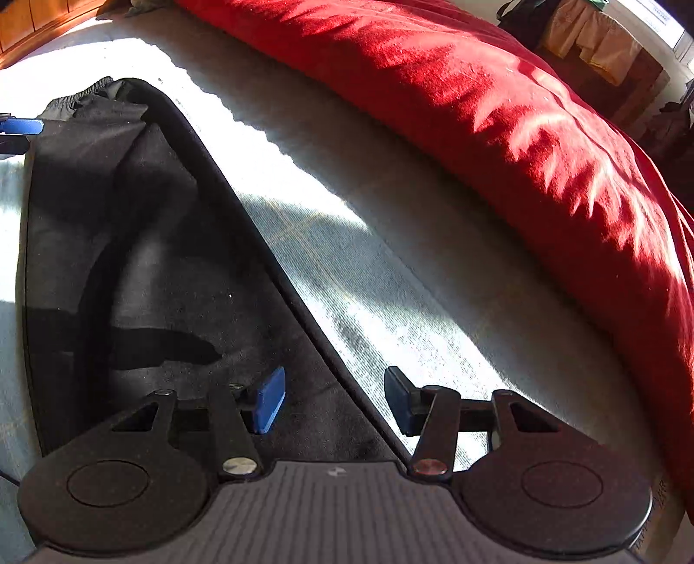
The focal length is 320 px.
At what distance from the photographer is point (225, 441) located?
0.06m

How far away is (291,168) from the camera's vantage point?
25.3cm

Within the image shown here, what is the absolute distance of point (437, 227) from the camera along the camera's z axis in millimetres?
257

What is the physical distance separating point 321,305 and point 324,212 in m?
0.08

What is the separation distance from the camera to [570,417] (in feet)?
0.67

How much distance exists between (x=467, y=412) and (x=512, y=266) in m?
0.21

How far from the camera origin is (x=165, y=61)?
1.012ft

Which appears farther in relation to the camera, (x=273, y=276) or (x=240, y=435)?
(x=273, y=276)

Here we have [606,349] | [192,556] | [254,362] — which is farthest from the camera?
[606,349]

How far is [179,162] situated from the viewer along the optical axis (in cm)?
22.5

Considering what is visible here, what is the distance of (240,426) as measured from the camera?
73 mm

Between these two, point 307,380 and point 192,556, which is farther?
point 307,380

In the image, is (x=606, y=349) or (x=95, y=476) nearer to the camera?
(x=95, y=476)

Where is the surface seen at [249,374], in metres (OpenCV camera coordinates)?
(-0.051, 0.044, 0.180)

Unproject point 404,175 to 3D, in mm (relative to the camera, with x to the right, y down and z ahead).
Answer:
(61, -112, 275)

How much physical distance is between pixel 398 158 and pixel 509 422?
0.27m

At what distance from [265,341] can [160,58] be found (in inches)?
17.25

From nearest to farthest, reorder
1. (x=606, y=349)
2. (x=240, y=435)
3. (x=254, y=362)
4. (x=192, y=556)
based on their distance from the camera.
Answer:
1. (x=192, y=556)
2. (x=240, y=435)
3. (x=254, y=362)
4. (x=606, y=349)

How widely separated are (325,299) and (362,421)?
8.1 centimetres

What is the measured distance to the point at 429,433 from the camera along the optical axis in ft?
0.23

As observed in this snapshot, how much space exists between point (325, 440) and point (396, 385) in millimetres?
75

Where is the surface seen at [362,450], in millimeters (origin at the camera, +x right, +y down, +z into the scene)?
(15, 88, 173)

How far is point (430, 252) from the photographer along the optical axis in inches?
9.60
